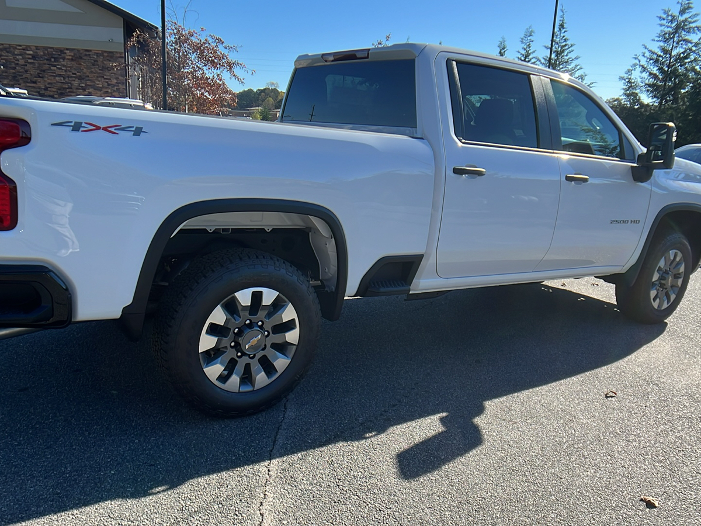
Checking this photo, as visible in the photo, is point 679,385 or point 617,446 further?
point 679,385

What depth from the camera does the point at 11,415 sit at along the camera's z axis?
114 inches

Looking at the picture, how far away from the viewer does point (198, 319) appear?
2828mm

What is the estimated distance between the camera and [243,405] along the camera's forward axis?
121 inches

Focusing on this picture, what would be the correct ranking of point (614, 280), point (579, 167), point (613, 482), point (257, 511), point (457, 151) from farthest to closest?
point (614, 280), point (579, 167), point (457, 151), point (613, 482), point (257, 511)

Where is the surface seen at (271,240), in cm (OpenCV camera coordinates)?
(-48, -14, 354)

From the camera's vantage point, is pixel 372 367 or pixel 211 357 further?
pixel 372 367

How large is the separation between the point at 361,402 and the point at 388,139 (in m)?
1.52

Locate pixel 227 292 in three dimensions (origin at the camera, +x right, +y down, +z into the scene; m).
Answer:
(-0.61, 0.15, 2.89)

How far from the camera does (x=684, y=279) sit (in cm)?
541

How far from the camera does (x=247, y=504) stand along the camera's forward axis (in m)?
2.44

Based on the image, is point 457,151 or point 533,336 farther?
point 533,336

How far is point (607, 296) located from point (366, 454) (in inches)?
173

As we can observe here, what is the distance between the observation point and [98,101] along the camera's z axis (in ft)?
15.5

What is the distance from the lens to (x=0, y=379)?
3.27 meters

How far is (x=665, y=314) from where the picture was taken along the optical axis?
17.5ft

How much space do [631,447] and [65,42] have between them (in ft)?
78.2

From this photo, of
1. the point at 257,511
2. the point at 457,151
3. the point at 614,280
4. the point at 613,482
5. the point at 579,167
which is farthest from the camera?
the point at 614,280

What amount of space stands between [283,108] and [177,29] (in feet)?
53.2

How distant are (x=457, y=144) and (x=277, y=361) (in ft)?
5.57

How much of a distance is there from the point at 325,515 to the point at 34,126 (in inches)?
78.2

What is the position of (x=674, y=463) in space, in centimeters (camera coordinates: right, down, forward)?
(163, 101, 306)

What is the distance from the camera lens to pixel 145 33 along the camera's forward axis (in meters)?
22.2
